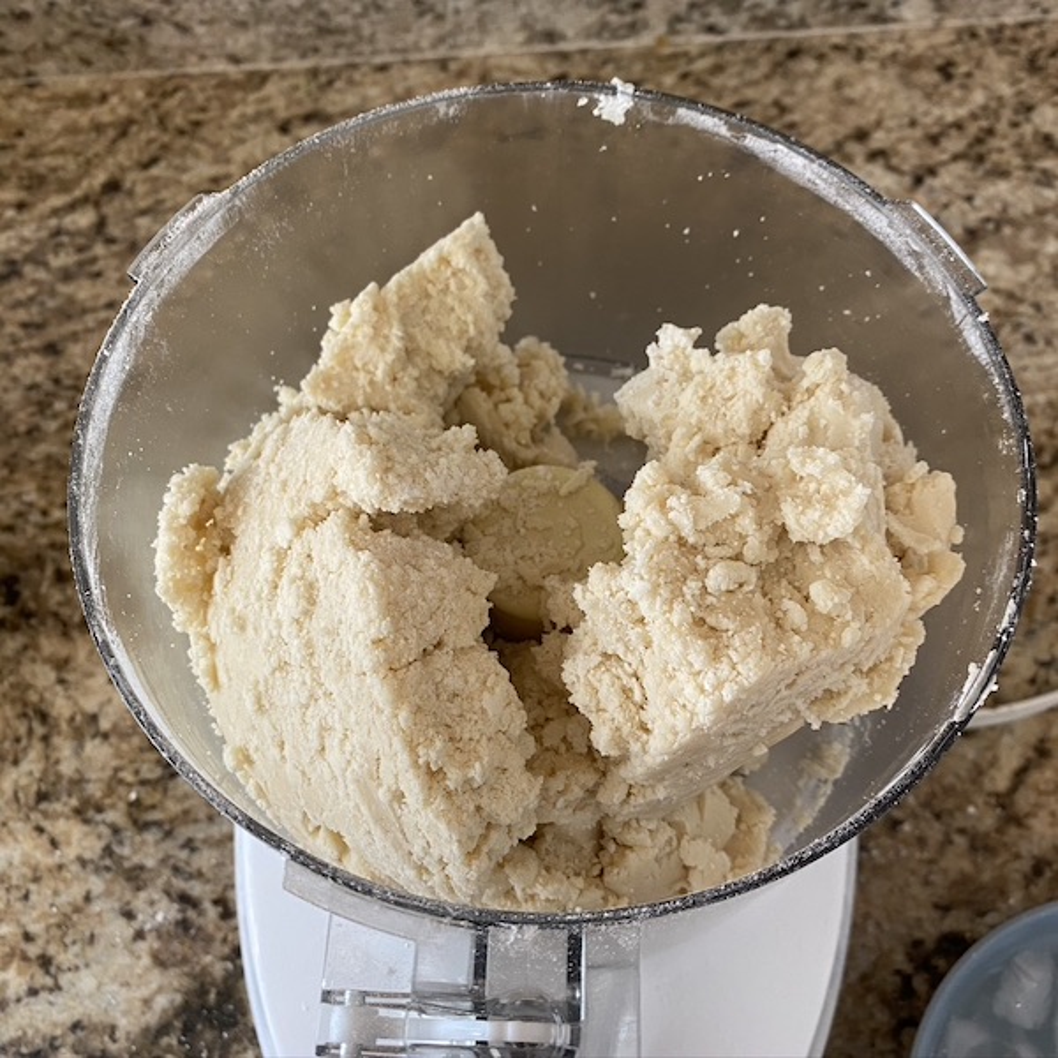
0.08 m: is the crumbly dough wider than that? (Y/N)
Y.
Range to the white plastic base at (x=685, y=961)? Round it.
0.46 m.
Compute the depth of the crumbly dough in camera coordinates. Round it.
0.39 m.
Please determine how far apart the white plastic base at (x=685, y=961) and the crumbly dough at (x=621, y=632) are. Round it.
0.12 m.
